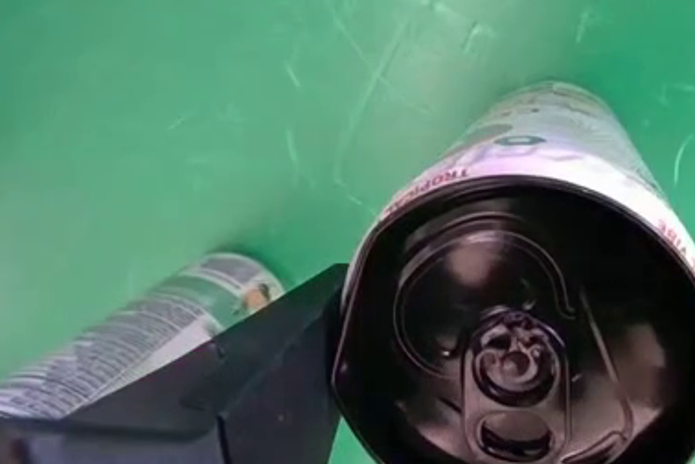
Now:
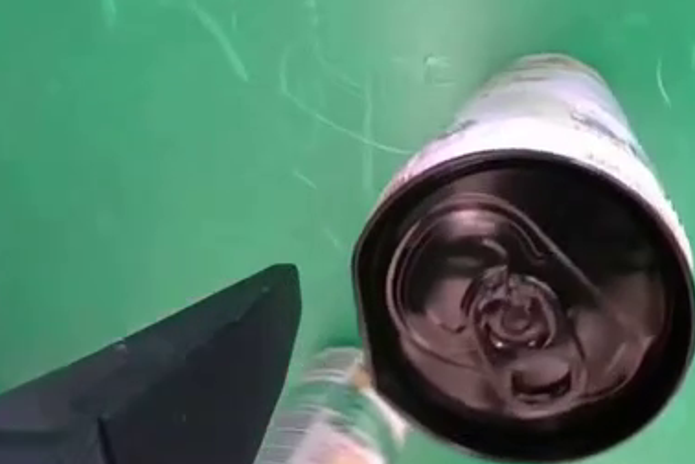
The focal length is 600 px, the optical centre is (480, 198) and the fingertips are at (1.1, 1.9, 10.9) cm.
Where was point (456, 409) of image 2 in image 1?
[405, 431]
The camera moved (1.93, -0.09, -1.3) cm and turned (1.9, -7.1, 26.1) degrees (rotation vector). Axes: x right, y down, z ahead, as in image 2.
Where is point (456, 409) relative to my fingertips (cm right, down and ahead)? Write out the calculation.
In image 1: (405, 431)
Lens distortion: small
Corrected for the turn = (405, 431) rotated by (-1.9, 7.1, -26.1) degrees = (593, 447)
Parallax in x = 593 − 456 = 137 px
Pixels from centre = 593 − 480 = 113 px
Depth = (focal length × move right − pixels from centre × move ahead) / parallax = (600 × 1.93 − 113 × (-1.3)) / 137 = (1158 − (-146.9)) / 137 = 1304.9 / 137 = 9.5 cm
Right of the camera = (x − centre x) × depth / focal length = (456 − 480) × 9.5 / 600 = -0.4 cm
Down from the camera = (y − centre y) × depth / focal length = (409 − 198) × 9.5 / 600 = 3.3 cm
Offset = (right, down, depth) − fingertips = (-0.4, 3.3, 9.5) − (1.1, 1.9, 10.9) = (-1.5, 1.4, -1.4) cm
Between the fingers? yes
